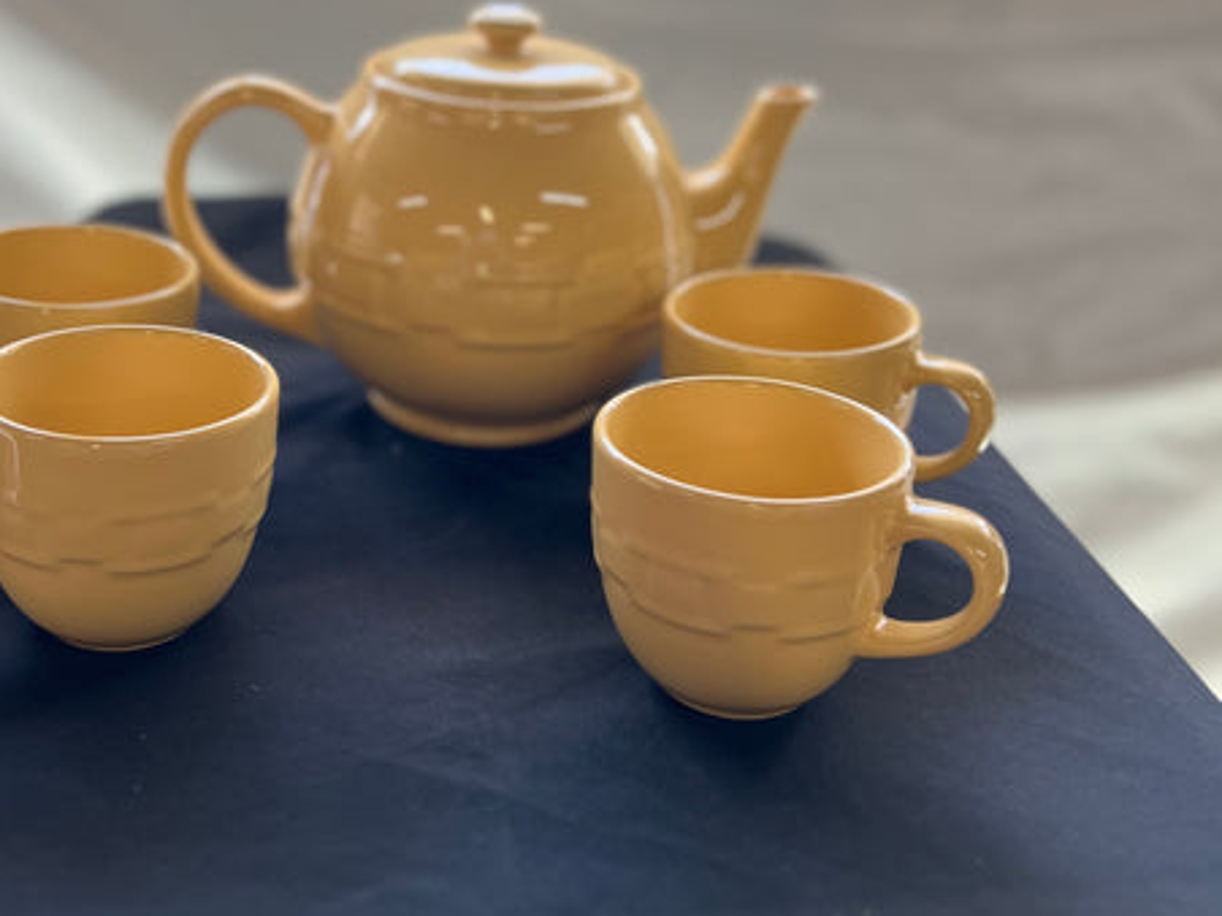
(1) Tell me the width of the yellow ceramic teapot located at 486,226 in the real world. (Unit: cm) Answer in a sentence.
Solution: For the yellow ceramic teapot located at 486,226, the width is 20.7 cm.
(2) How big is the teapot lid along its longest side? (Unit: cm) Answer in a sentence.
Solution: The estimate for the length of the teapot lid is 9.5 cm.
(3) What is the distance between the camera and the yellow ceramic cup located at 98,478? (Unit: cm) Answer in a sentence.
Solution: The yellow ceramic cup located at 98,478 has a depth from the camera of 85.7 cm.
